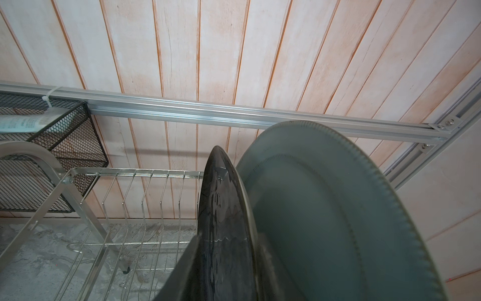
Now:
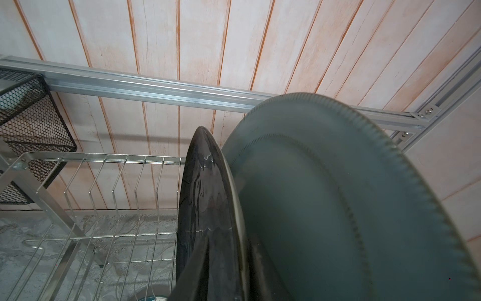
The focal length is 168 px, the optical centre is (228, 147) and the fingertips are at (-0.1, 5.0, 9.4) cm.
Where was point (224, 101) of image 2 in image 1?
[238, 118]
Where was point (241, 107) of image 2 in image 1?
[254, 123]
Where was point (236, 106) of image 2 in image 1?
[250, 123]
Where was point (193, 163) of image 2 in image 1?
[210, 178]
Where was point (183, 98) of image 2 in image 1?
[201, 117]
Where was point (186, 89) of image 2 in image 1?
[204, 109]
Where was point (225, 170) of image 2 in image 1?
[240, 186]
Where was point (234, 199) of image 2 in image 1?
[248, 212]
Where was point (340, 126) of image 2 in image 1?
[341, 154]
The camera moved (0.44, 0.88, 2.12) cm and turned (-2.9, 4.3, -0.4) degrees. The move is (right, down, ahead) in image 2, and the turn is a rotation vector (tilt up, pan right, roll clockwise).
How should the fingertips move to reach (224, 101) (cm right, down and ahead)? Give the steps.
Same point in image 1: (238, 118)
Lens distortion: small
Without the rotation = (238, 118) rotated by (2.9, -4.3, 0.4) degrees = (226, 109)
Shift in y = 109 - 101 = 8 px, too small to triangulate
Depth by eye ≈ 29.7 cm
Right of the camera ≈ -0.8 cm
Down from the camera ≈ -7.7 cm
From the fingertips = (right, down, depth) - fingertips = (-0.8, -7.7, 29.7) - (-0.1, 5.0, 9.4) = (-0.7, -12.7, 20.3) cm
Between the fingers? no
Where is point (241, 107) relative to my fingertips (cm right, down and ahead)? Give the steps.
Same point in image 1: (254, 123)
Lens distortion: small
Without the rotation = (254, 123) rotated by (2.9, -4.3, 0.4) degrees = (242, 115)
Shift in y = 115 - 107 = 8 px, too small to triangulate
Depth by eye ≈ 30.9 cm
Right of the camera ≈ 2.4 cm
Down from the camera ≈ -6.9 cm
From the fingertips = (right, down, depth) - fingertips = (2.4, -6.9, 30.9) - (-0.1, 5.0, 9.4) = (2.5, -11.9, 21.5) cm
Between the fingers? no
